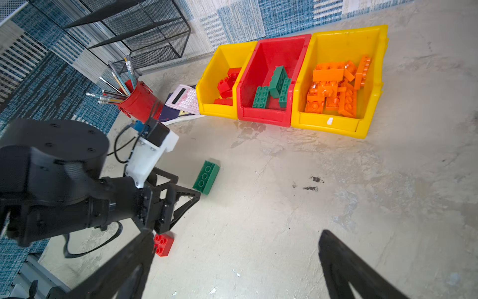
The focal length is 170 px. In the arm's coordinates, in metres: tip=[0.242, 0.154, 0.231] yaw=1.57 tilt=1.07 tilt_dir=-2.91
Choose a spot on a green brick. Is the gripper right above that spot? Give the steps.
Green brick: at (276, 83)
Spot straight below the gripper: (289, 253)
Gap right in the image ~ 0.033 m, ignoring height (the point only appears left of the landing spot because of the viewpoint)
Gap up in the image ~ 0.303 m
Image right, in the arm's axes = (cos(yaw), sin(yaw)) = (cos(1.57), sin(1.57)) = (0.001, 1.000)
Image up, in the arm's axes = (-sin(yaw), cos(yaw)) = (-1.000, 0.001)
Move = gap right * image right + gap up * image up = 0.033 * (0.001, 1.000) + 0.303 * (-1.000, 0.001) = (-0.303, 0.033) m
New position = tip + move = (0.242, 0.154) + (-0.303, 0.033) = (-0.061, 0.187) m
Length of the move = sqrt((-0.303)**2 + 0.033**2) = 0.305 m
Lined up (within 0.02 m)? 0.305 >= 0.02, so no
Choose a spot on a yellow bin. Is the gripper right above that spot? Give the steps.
Yellow bin: at (332, 46)
Spot straight below the gripper: (289, 253)
Gap right in the image ~ 0.152 m
Gap up in the image ~ 0.326 m
Image right, in the arm's axes = (cos(yaw), sin(yaw)) = (cos(1.57), sin(1.57)) = (0.001, 1.000)
Image up, in the arm's axes = (-sin(yaw), cos(yaw)) = (-1.000, 0.001)
Move = gap right * image right + gap up * image up = 0.152 * (0.001, 1.000) + 0.326 * (-1.000, 0.001) = (-0.326, 0.152) m
New position = tip + move = (0.242, 0.154) + (-0.326, 0.152) = (-0.084, 0.306) m
Length of the move = sqrt((-0.326)**2 + 0.152**2) = 0.360 m
Lined up (within 0.02 m)? 0.360 >= 0.02, so no
